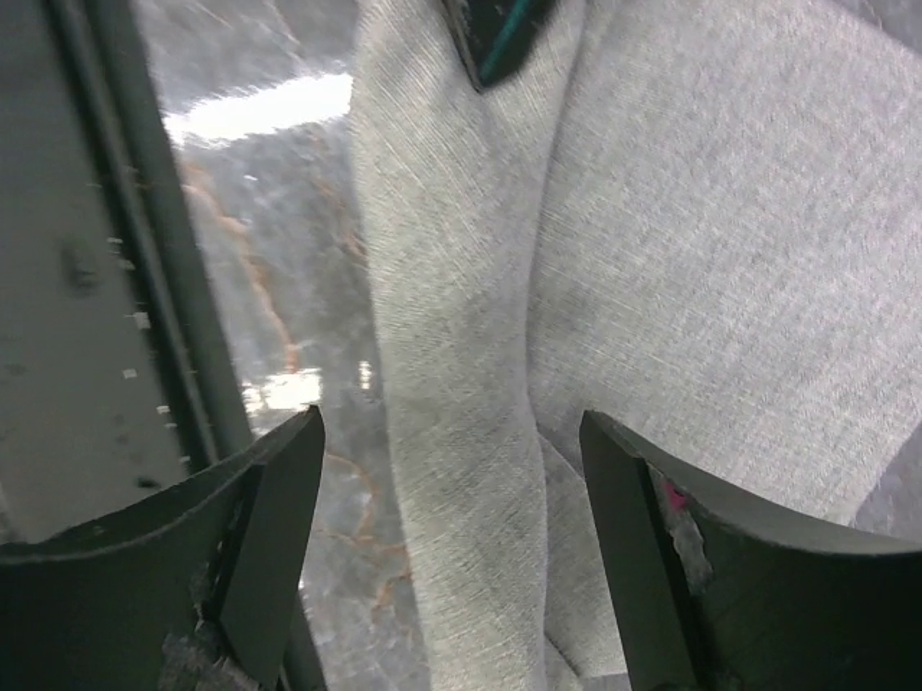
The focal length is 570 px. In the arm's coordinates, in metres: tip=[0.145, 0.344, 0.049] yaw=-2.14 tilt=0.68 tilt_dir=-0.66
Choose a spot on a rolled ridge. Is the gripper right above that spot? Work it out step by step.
Rolled ridge: pixel (447, 360)
Going straight down, the gripper lands at: (447, 407)
Offset right in the picture ≈ 0.001 m
Offset up in the picture ≈ 0.014 m
Picture right, in the arm's axes = (cos(yaw), sin(yaw)) = (cos(-2.14), sin(-2.14)) = (-0.539, -0.842)
Picture up, in the arm's axes = (-sin(yaw), cos(yaw)) = (0.842, -0.539)
Move = offset right × picture right + offset up × picture up = 0.001 × (-0.539, -0.842) + 0.014 × (0.842, -0.539) = (0.011, -0.008) m
Target = tip + move = (0.145, 0.344) + (0.011, -0.008) = (0.156, 0.336) m
Distance to move = √(0.011² + (-0.008)²) = 0.014 m
Lined up (within 0.02 m)? 0.014 < 0.02, so yes
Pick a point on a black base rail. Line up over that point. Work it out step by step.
Black base rail: pixel (88, 290)
Going straight down, the gripper lands at: (447, 407)
Offset right in the picture ≈ -0.110 m
Offset up in the picture ≈ 0.034 m
Picture right, in the arm's axes = (cos(yaw), sin(yaw)) = (cos(-2.14), sin(-2.14)) = (-0.539, -0.842)
Picture up, in the arm's axes = (-sin(yaw), cos(yaw)) = (0.842, -0.539)
Move = offset right × picture right + offset up × picture up = -0.110 × (-0.539, -0.842) + 0.034 × (0.842, -0.539) = (0.088, 0.074) m
Target = tip + move = (0.145, 0.344) + (0.088, 0.074) = (0.233, 0.418) m
Distance to move = √(0.088² + 0.074²) = 0.115 m
Lined up to begin with (within 0.02 m)? 0.115 ≥ 0.02, so no
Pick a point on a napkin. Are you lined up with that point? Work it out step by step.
Napkin: pixel (722, 216)
Going straight down, the gripper lands at: (447, 407)
Offset right in the picture ≈ 0.090 m
Offset up in the picture ≈ 0.055 m
Picture right, in the arm's axes = (cos(yaw), sin(yaw)) = (cos(-2.14), sin(-2.14)) = (-0.539, -0.842)
Picture up, in the arm's axes = (-sin(yaw), cos(yaw)) = (0.842, -0.539)
Move = offset right × picture right + offset up × picture up = 0.090 × (-0.539, -0.842) + 0.055 × (0.842, -0.539) = (-0.002, -0.105) m
Target = tip + move = (0.145, 0.344) + (-0.002, -0.105) = (0.143, 0.239) m
Distance to move = √((-0.002)² + (-0.105)²) = 0.105 m
Lined up (within 0.02 m)? 0.105 ≥ 0.02, so no
